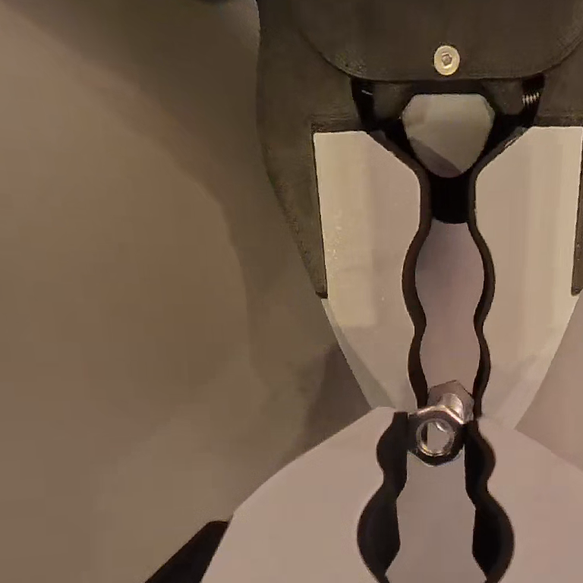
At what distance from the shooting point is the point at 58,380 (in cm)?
23.6

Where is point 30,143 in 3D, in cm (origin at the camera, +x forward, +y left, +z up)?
(28.3, 9.2, 4.9)

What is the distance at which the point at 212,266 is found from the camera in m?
0.263

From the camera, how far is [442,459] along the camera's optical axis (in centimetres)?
13.9

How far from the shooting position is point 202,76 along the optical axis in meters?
0.309

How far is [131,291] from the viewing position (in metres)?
0.255

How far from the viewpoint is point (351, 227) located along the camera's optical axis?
17.0 cm

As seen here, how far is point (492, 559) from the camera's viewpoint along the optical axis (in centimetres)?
9.2

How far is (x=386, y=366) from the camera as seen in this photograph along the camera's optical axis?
17.1cm

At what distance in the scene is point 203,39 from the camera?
1.046 ft
